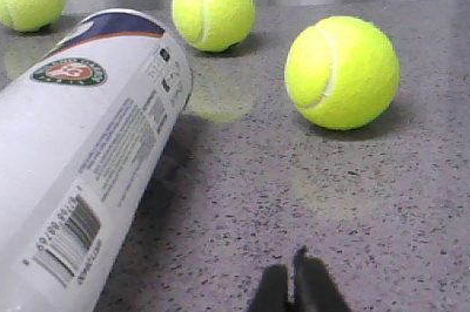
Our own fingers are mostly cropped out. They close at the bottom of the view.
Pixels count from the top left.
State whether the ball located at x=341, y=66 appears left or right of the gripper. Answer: right
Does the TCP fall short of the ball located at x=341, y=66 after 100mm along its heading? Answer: Yes.
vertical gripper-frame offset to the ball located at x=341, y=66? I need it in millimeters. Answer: 2 up
